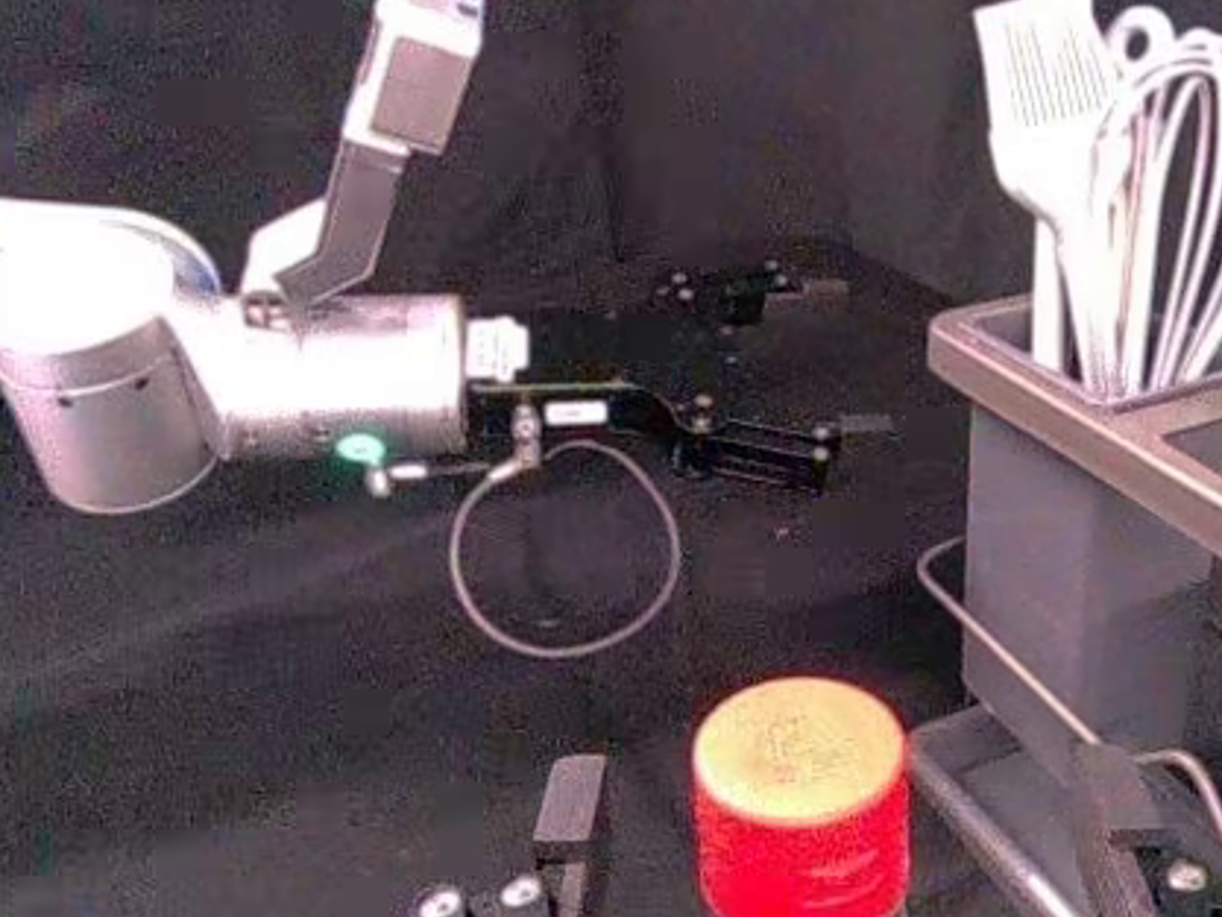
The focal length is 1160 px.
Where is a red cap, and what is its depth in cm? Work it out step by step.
Position in the image: (801, 783)
Endpoints: (695, 818), (906, 808)
Size in the image = √((906 - 695)² + (818 - 808)²) = 211 px
Actual size ≈ 2.8 cm
Depth = focal length × actual size / size in the image = 1160 × 2.8 / 211 = 15.4 cm
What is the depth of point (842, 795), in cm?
14.6
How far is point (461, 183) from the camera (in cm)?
80.5
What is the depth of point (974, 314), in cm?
32.4
